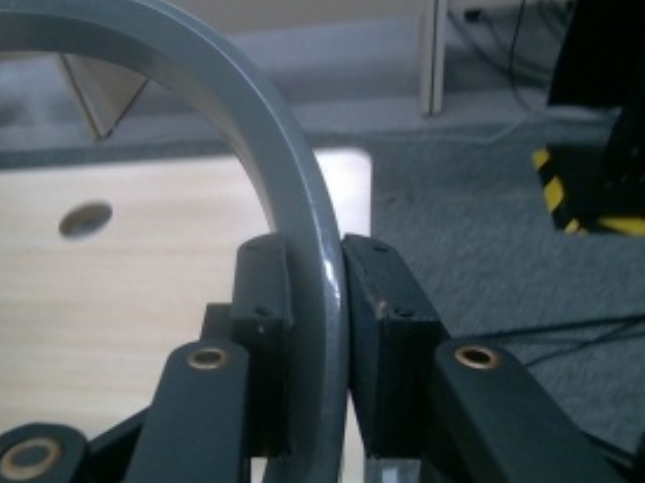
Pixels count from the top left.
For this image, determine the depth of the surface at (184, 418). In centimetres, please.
The camera is 5.6 cm from the surface at (184, 418).
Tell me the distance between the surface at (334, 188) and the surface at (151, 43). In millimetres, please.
I get 309 mm.
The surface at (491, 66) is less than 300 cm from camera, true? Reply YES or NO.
YES
